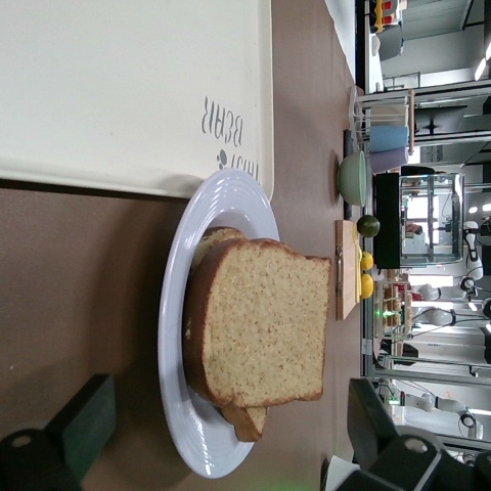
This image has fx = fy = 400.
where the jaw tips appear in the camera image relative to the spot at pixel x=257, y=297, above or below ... Below.
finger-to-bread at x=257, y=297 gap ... 0.10 m.
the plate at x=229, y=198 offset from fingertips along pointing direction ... 0.13 m.
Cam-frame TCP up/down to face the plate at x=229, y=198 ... Up.
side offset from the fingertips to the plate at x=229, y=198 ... Left 0.01 m.
